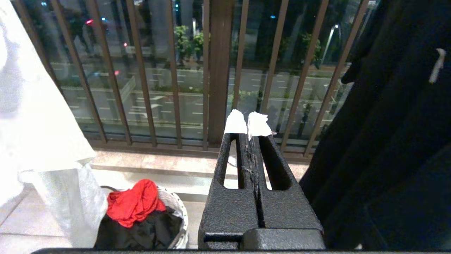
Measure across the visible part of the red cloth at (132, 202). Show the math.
Physical span ≈ 12.8 cm
Opposite edges: (127, 189), (141, 221)
Span in pixels = √((141 - 127)² + (221 - 189)²) = 35 px
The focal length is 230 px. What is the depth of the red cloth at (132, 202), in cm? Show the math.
Distance from the camera = focal length × physical span / span in pixels = 230 × 12.8 / 35 = 84.1 cm
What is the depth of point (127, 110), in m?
1.056
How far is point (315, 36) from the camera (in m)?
0.775
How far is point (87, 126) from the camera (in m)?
1.135
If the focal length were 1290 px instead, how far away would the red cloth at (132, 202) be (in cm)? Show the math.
Distance from the camera = focal length × physical span / span in pixels = 1290 × 12.8 / 35 = 471.8 cm
